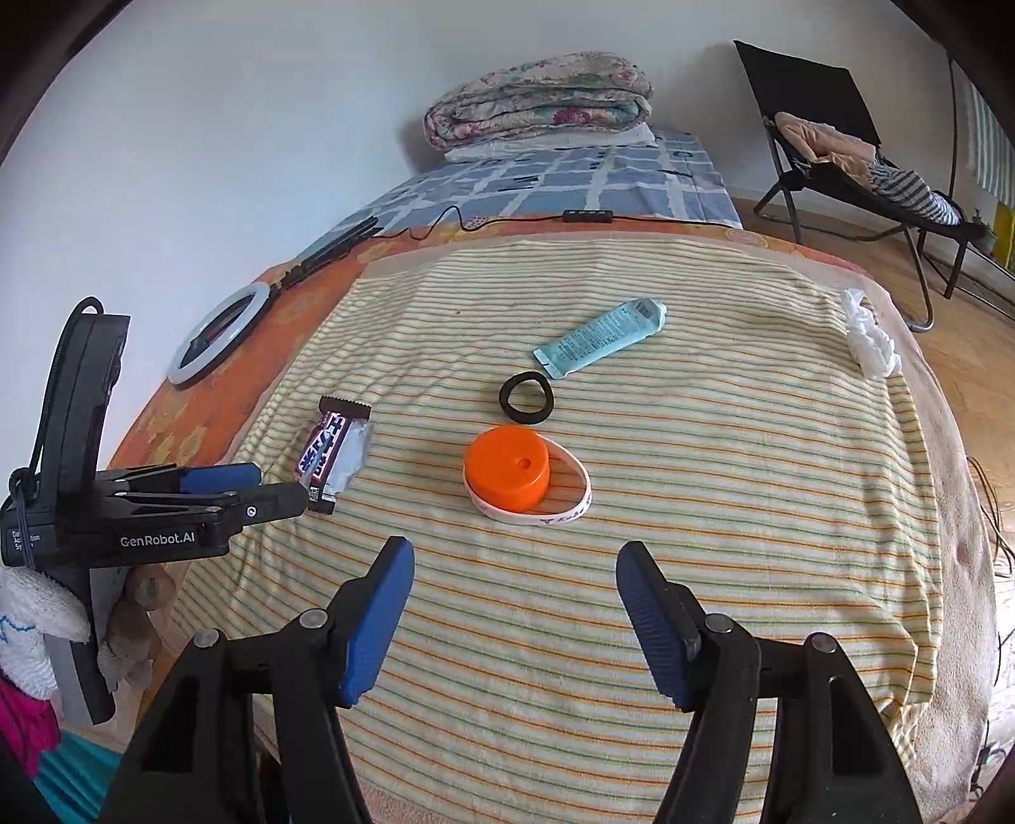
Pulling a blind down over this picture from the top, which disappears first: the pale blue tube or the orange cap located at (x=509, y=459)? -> the pale blue tube
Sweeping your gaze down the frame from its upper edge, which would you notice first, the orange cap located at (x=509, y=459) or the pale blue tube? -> the pale blue tube
